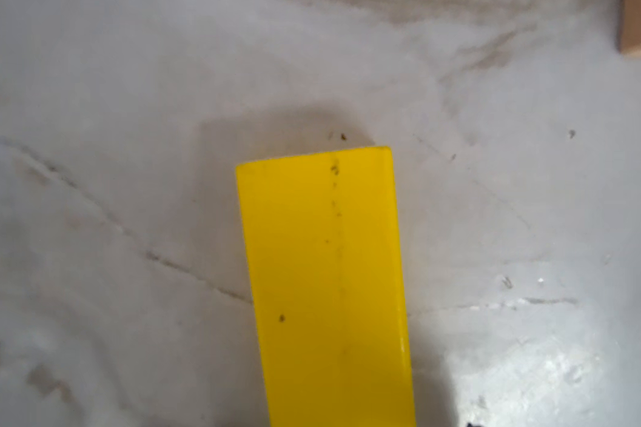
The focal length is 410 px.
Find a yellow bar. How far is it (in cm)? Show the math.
Pixel: (328, 312)
Endpoints: (263, 369), (409, 356)
Span in the image = √((409 - 263)² + (369 - 356)²) = 147 px
Real span ≈ 2.7 cm
Distance = focal length × real span / span in the image = 410 × 2.7 / 147 = 7.5 cm
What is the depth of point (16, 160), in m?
0.09
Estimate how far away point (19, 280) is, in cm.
8.8
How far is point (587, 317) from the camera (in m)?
0.10
